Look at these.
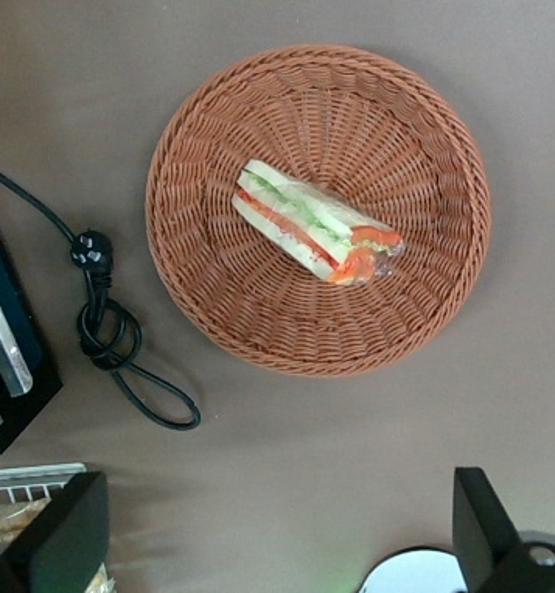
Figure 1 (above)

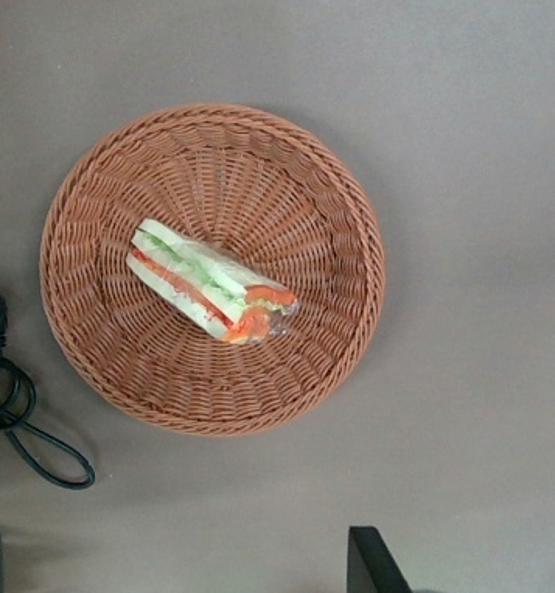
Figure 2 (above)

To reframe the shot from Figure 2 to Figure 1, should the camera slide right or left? Left.
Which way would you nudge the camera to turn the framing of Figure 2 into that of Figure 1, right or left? Left.
